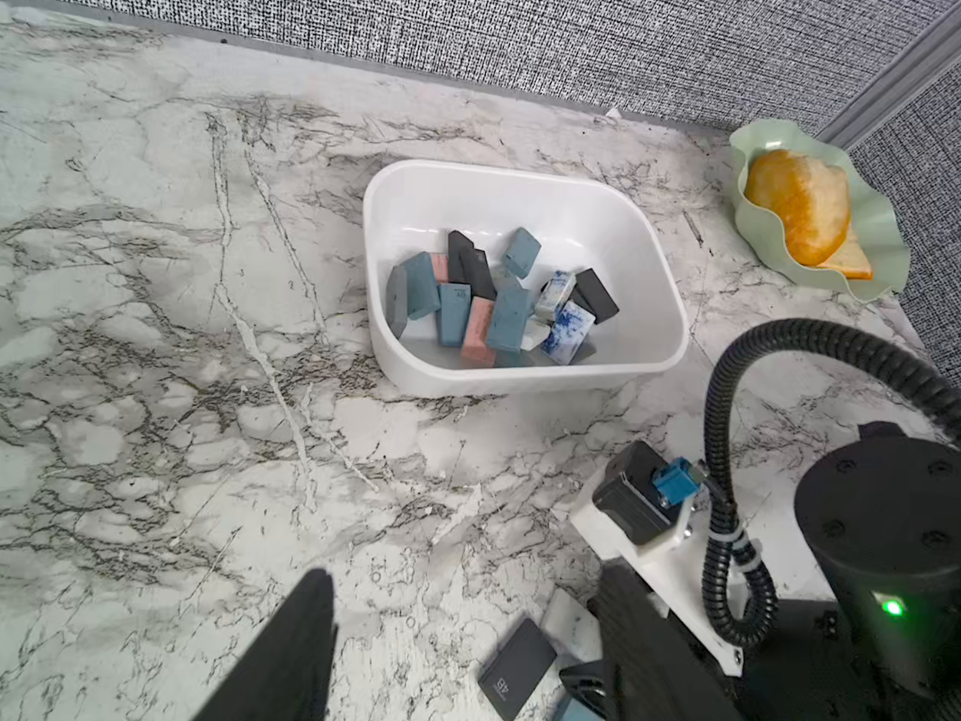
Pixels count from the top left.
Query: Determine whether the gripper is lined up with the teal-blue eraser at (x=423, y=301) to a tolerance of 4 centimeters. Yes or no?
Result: no
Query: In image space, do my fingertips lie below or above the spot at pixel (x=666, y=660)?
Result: above
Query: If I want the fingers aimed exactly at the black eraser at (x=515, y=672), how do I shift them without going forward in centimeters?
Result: right 3.3 centimeters, then down 22.1 centimeters
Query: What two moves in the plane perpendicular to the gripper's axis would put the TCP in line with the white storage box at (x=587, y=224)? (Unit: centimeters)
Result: right 11.5 centimeters, then down 6.2 centimeters
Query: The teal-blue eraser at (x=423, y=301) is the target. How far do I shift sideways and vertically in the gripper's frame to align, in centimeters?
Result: left 2.4 centimeters, then down 8.2 centimeters
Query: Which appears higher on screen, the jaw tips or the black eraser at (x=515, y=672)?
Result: the jaw tips
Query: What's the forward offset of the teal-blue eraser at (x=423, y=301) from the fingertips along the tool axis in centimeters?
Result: 26.9 centimeters
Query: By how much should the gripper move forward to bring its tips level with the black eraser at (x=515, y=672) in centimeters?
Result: 10.9 centimeters
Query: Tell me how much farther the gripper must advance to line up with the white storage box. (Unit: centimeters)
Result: 36.9 centimeters
